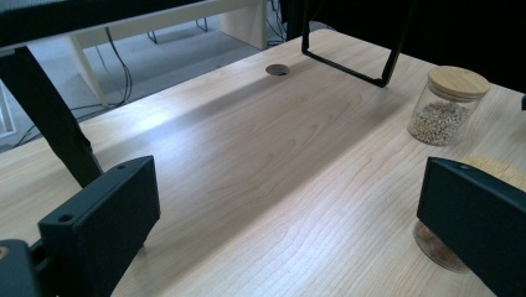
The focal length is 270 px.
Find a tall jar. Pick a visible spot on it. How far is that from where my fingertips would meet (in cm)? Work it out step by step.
Where the fingertips would meet: at (286, 166), depth: about 11.4 cm
Tall jar: at (455, 89), depth: about 30.5 cm
Forward = object depth - fingertip depth = 30.5 - 11.4 = 19.1 cm
Right of the fingertips: about 21.0 cm
Down from the fingertips: about -7.5 cm
Total distance = sqrt(forward^2 + right^2 + down^2) = sqrt(19.1^2 + 21.0^2 + (-7.5)^2) = 29.4 cm
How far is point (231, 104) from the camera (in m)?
0.427
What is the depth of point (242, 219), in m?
0.274
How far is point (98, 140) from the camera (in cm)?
35.6
